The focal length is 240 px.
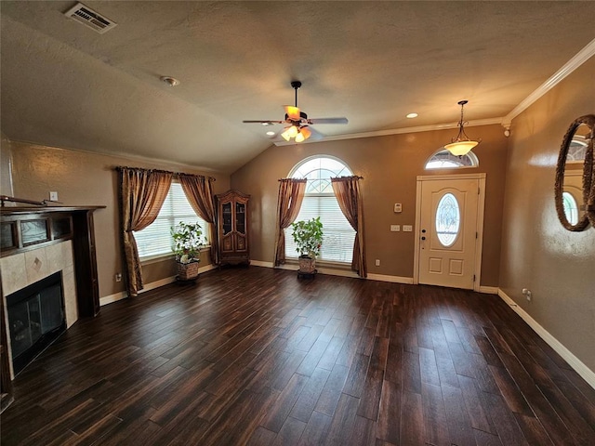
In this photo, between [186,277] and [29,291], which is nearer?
[29,291]

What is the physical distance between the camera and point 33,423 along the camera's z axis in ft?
5.56

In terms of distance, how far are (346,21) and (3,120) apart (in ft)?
12.0

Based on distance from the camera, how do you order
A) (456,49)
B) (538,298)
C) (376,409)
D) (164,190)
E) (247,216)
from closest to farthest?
(376,409), (456,49), (538,298), (164,190), (247,216)

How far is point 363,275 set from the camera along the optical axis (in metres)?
5.02

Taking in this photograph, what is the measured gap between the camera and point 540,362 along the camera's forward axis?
7.72ft

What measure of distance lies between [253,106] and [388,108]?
204 centimetres

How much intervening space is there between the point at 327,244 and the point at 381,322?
2.46m

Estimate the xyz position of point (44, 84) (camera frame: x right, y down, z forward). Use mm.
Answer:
(-2547, -1397, 2406)

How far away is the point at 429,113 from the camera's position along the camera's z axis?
151 inches

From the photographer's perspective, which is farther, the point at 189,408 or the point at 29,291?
the point at 29,291

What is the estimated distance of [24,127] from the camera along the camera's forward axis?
2787 millimetres

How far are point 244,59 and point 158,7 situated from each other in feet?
2.63

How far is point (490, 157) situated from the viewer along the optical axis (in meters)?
4.14

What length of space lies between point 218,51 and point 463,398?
369 centimetres

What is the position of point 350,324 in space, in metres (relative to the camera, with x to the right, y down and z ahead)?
(0.69, 1.33, 3.13)

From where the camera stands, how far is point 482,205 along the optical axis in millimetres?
4219

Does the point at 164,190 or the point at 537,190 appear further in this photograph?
the point at 164,190

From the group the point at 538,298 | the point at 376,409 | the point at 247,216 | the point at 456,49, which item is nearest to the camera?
the point at 376,409

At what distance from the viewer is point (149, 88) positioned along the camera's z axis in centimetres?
295

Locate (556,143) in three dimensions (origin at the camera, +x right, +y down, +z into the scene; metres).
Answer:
(2.90, -0.89, 2.68)

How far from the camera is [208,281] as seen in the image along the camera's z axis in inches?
194

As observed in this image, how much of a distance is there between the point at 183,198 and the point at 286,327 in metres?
3.71
